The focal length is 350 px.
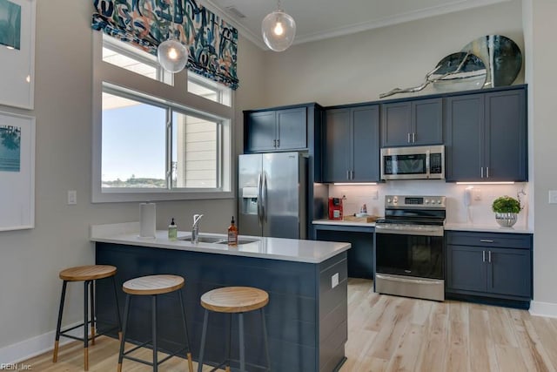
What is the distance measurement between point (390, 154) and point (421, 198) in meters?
0.72

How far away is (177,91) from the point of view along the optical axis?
12.9 ft

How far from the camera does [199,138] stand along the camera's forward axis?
449cm

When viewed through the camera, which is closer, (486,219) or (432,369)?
(432,369)

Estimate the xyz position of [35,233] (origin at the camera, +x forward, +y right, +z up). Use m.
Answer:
(2.63, -1.85, -0.36)

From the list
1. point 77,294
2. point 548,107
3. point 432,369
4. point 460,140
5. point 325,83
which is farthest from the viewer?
point 325,83

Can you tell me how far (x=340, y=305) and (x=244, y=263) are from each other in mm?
760

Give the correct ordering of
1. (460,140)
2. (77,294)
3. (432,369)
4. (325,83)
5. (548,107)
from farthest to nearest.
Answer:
(325,83) → (460,140) → (548,107) → (77,294) → (432,369)

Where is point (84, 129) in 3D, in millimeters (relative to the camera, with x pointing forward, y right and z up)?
(2984, -1672, 488)

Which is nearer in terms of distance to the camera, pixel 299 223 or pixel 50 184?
pixel 50 184

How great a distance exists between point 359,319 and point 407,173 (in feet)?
6.45

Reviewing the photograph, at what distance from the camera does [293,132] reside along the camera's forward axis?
15.9 feet

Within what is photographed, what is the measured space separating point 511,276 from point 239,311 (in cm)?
321

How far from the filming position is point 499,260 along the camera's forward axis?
3.70 m

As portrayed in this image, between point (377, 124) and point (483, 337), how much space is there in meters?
2.70

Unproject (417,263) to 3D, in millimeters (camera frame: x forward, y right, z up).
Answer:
(4000, 1606, -896)

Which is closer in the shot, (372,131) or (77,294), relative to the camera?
(77,294)

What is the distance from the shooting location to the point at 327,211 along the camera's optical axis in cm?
512

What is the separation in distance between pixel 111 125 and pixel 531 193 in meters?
4.34

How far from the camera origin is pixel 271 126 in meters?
5.02

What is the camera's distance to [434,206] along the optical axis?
4.48m

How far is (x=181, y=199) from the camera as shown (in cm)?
396

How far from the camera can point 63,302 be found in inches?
101
